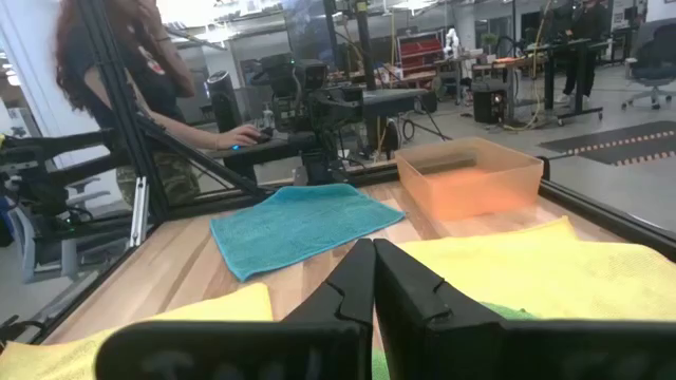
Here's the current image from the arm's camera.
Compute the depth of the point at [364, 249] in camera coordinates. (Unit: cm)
9.5

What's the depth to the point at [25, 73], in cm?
254.9

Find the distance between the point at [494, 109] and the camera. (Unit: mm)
3903

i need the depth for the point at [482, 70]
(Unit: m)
3.965

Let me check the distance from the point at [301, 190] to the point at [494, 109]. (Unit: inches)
150.4

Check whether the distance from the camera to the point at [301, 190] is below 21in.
no

